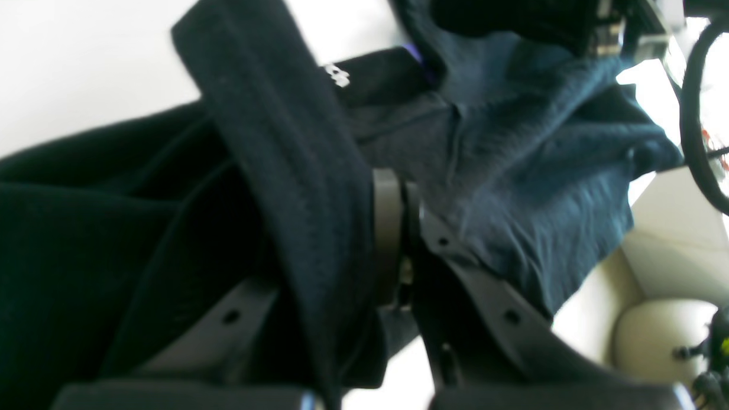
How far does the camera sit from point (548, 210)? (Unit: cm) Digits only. 23.8
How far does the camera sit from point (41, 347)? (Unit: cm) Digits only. 10.2
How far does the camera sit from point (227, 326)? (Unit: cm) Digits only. 6.3
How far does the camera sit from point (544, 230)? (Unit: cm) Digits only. 23.0
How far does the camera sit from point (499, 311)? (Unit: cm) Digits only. 6.2
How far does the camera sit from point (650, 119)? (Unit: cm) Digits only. 26.8
